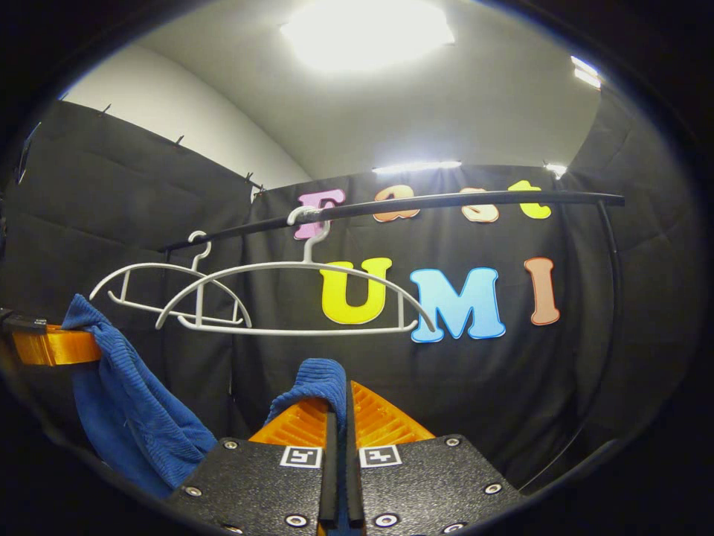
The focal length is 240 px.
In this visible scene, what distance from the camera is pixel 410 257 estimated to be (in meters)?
0.965

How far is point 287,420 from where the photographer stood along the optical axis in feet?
0.274

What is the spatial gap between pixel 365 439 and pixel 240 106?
294.8 centimetres

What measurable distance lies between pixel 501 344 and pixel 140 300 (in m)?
1.370

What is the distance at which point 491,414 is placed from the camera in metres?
0.617

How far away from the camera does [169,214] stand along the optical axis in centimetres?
83.5

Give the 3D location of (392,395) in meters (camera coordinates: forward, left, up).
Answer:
(0.743, -0.135, -0.518)

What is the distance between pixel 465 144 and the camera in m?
2.207

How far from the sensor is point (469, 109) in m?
1.690

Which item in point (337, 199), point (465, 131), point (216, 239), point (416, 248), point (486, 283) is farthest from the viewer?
point (465, 131)

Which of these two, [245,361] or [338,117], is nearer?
[245,361]

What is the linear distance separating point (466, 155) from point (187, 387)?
340.7 cm

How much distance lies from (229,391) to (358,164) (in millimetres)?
2983

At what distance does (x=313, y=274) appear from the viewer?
3.425 feet

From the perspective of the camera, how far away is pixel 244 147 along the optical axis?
2061mm

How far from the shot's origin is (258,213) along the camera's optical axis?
1292 mm

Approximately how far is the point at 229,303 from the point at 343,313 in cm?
58.8

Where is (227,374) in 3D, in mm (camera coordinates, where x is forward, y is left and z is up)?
(887, 594, -562)

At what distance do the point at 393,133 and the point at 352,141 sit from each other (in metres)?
0.487

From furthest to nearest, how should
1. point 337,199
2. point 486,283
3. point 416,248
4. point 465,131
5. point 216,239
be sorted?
point 465,131, point 337,199, point 416,248, point 486,283, point 216,239

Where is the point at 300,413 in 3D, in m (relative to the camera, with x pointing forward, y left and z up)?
(0.091, 0.025, -0.078)

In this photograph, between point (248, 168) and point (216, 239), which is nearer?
point (216, 239)

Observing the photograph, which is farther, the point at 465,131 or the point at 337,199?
the point at 465,131
